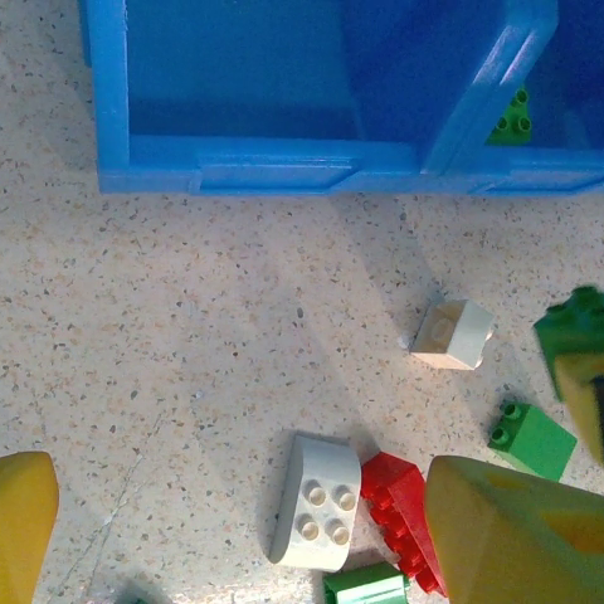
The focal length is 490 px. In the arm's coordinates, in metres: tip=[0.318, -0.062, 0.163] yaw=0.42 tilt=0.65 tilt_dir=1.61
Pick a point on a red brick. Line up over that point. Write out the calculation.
Red brick: at (403, 503)
Spot straight below the gripper: (156, 407)
Offset right in the image ≈ 0.113 m
Offset up in the image ≈ -0.045 m
Image right, in the arm's axes = (cos(yaw), sin(yaw)) = (cos(0.42), sin(0.42)) = (0.913, 0.408)
Image up, in the arm's axes = (-sin(yaw), cos(yaw)) = (-0.408, 0.913)
Move = offset right * image right + offset up * image up = 0.113 * (0.913, 0.408) + (-0.045) * (-0.408, 0.913) = (0.122, 0.005) m
New position = tip + move = (0.318, -0.062) + (0.122, 0.005) = (0.440, -0.057) m
Length of the move = sqrt(0.122^2 + 0.005^2) = 0.122 m
Lined up to begin with (within 0.02 m)? 0.122 >= 0.02, so no
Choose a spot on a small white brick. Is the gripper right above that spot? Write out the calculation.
Small white brick: at (453, 335)
Spot straight below the gripper: (156, 407)
Offset right in the image ≈ 0.144 m
Offset up in the image ≈ 0.036 m
Image right, in the arm's axes = (cos(yaw), sin(yaw)) = (cos(0.42), sin(0.42)) = (0.913, 0.408)
Image up, in the arm's axes = (-sin(yaw), cos(yaw)) = (-0.408, 0.913)
Move = offset right * image right + offset up * image up = 0.144 * (0.913, 0.408) + 0.036 * (-0.408, 0.913) = (0.117, 0.092) m
New position = tip + move = (0.318, -0.062) + (0.117, 0.092) = (0.435, 0.030) m
Length of the move = sqrt(0.117^2 + 0.092^2) = 0.149 m
Lined up (within 0.02 m)? 0.149 >= 0.02, so no
